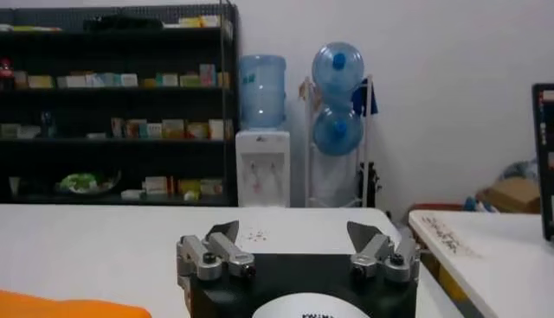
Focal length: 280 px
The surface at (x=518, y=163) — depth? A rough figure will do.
1.9 m
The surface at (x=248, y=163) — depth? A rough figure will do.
1.6 m
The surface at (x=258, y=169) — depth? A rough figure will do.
1.6 m
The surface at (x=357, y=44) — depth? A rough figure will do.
1.8 m
